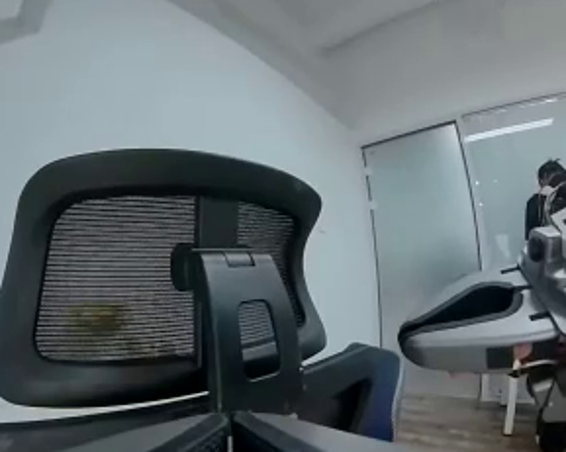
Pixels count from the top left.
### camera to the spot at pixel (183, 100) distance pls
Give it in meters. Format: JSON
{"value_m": 1.239}

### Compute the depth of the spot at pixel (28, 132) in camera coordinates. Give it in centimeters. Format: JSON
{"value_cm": 69.1}

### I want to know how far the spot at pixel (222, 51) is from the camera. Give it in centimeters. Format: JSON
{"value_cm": 153.5}

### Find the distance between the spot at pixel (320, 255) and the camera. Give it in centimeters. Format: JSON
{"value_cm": 194.5}

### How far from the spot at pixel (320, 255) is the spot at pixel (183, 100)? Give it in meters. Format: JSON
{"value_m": 1.239}

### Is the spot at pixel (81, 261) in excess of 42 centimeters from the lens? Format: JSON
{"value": false}

